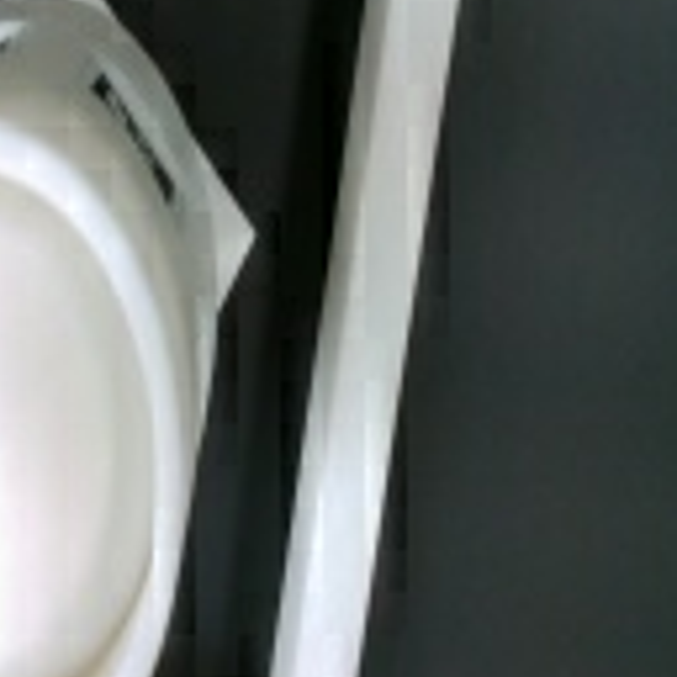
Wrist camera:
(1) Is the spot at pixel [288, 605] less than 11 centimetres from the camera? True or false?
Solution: False.
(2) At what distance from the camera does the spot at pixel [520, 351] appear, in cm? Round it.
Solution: 30 centimetres.
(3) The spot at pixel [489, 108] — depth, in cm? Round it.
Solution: 29 centimetres or so.
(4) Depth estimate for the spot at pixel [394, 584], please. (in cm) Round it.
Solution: Depth: 30 centimetres.
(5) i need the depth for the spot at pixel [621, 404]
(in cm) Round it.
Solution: Roughly 31 centimetres from the viewpoint.
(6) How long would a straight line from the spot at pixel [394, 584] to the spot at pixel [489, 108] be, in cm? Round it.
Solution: About 10 centimetres apart.
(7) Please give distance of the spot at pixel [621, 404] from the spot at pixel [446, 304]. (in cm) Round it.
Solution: Roughly 7 centimetres.
